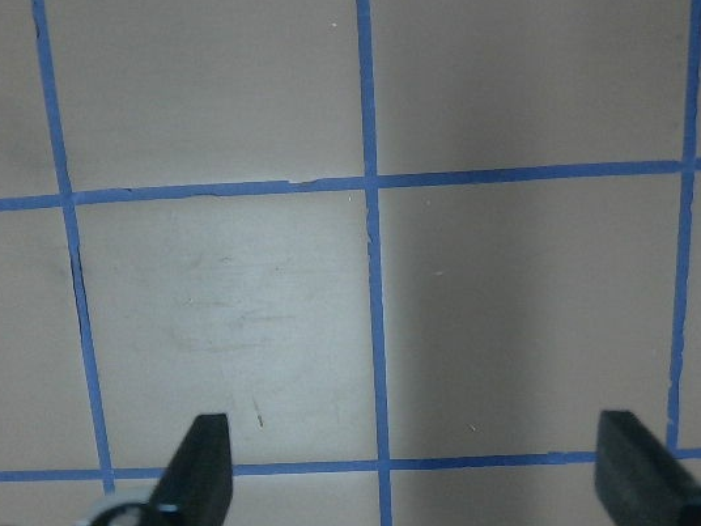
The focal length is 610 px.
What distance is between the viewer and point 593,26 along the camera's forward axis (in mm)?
439

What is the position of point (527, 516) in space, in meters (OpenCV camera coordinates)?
(0.152, 0.217, 0.515)

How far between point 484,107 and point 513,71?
0.108 ft

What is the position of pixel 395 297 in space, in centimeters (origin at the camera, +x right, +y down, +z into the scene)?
(3.6, 2.8, 48.5)

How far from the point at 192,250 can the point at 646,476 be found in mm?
416

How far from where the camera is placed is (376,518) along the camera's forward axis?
1.715 feet

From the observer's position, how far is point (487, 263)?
18.73 inches

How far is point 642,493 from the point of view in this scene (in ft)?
0.382

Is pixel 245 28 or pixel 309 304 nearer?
pixel 245 28

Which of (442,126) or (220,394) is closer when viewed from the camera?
(442,126)

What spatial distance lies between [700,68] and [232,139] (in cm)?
34.9

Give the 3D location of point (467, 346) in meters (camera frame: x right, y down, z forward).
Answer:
(0.094, 0.067, 0.489)

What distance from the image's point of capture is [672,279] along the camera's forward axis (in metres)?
0.470

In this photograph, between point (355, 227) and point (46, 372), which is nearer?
point (355, 227)

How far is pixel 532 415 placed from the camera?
49.7 cm

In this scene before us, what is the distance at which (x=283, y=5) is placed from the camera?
17.63 inches

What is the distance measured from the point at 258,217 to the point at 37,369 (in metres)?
0.227

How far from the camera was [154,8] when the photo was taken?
453 mm

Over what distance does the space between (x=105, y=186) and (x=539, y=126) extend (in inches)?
13.16

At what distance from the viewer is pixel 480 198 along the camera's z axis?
0.466 metres

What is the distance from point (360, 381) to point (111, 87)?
297 mm
